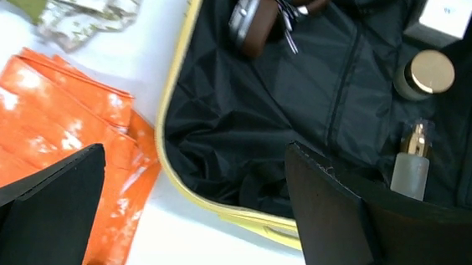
If the image gets a direction arrow showing which way the gold-lidded jar at x=423, y=74 must move to reach the gripper, does it point right or left?
Left
With sorted(objs, key=lambda o: -o.x), would the white box at x=440, y=15 appear before or after a detection at the image's centre column?
Before
Should the gripper head left in the camera's view if it wants to get sideways closer to the small spray bottle at x=411, y=163?
No
